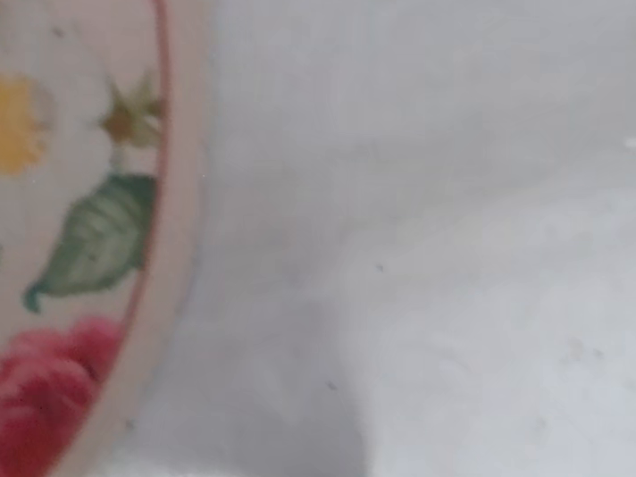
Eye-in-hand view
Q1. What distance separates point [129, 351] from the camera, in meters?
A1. 0.087 m.

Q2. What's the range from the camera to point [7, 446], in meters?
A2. 0.082 m.

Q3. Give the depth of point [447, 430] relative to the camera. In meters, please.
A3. 0.111 m.

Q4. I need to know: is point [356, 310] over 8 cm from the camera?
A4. Yep.

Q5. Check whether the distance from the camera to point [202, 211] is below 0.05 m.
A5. Nope.

